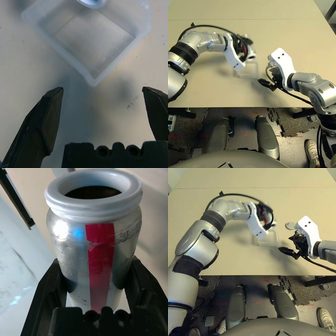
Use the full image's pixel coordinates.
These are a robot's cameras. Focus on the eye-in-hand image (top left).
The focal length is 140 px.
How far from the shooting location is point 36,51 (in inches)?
8.11

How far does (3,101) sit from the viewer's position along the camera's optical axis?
0.620 feet

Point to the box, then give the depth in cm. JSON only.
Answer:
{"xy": [91, 39], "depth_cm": 20.0}

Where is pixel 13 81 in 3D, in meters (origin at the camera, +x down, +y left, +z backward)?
(-0.003, 0.097, -0.196)

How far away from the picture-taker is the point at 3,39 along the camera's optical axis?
0.724 ft

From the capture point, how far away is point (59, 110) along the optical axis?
118mm

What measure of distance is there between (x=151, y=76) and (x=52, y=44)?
0.470 ft

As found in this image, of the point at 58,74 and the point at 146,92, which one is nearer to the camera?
the point at 146,92

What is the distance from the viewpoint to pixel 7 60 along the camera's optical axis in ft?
0.68

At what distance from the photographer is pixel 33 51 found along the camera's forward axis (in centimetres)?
20.6

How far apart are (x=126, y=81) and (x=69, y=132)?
0.315 ft

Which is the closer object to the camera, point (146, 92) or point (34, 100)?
point (146, 92)

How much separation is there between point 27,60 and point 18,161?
0.16 m

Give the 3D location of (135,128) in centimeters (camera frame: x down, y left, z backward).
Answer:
(5.1, -6.0, -15.8)

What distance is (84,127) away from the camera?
166 mm

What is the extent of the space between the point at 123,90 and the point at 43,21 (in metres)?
0.16

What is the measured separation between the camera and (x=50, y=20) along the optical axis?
0.720 feet
